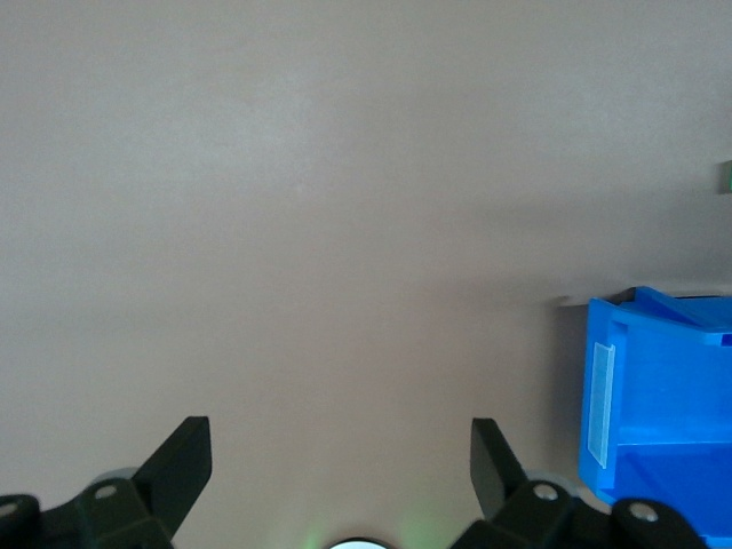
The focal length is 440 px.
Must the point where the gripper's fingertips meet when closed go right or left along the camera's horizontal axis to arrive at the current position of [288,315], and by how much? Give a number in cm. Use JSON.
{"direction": "left", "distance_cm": 9.5}

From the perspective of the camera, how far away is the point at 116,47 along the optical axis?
0.52m

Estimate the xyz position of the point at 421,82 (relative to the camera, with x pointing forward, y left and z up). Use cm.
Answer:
(50.2, -5.9, 22.3)

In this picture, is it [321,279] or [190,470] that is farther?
[321,279]

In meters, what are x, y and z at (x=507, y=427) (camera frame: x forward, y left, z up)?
(0.598, -0.187, -0.200)

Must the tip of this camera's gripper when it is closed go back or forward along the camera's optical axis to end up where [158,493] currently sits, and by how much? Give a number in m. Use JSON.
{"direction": "back", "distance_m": 0.049}

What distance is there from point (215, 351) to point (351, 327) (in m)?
0.19

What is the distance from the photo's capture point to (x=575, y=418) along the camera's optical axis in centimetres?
58.8

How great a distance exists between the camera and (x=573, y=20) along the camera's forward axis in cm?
47.5

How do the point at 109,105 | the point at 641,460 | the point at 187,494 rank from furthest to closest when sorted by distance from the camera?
the point at 641,460, the point at 109,105, the point at 187,494

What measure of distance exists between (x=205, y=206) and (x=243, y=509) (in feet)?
1.48

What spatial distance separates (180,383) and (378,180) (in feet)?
1.29

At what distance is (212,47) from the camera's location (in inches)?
20.02

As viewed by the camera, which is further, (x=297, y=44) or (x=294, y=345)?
(x=294, y=345)

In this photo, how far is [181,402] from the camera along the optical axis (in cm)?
62.5

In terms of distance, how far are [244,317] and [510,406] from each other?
374 mm

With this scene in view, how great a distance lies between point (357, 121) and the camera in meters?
0.52

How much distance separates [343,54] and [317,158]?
119 mm

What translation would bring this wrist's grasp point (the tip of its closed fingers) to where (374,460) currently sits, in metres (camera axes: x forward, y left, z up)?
(0.461, -0.018, -0.194)

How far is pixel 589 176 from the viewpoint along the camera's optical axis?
0.51 metres

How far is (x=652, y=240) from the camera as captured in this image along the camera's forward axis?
525 mm

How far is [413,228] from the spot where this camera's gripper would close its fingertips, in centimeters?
40.4

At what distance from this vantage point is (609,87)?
0.49m

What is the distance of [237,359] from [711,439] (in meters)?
0.64

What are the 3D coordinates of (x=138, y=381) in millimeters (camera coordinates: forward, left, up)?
(623, 326, -144)

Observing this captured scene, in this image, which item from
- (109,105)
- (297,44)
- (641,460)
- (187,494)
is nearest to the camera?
(187,494)

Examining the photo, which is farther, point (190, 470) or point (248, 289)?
point (248, 289)
